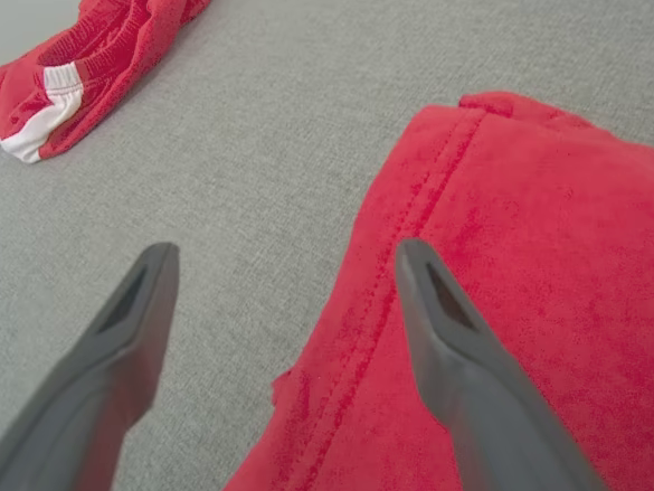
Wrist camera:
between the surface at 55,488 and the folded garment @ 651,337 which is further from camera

folded garment @ 651,337

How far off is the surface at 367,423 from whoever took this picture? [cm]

12.2

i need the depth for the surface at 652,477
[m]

0.096

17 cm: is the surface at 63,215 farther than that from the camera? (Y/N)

Y

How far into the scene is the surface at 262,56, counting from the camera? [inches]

10.9

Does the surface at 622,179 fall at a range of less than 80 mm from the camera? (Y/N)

N

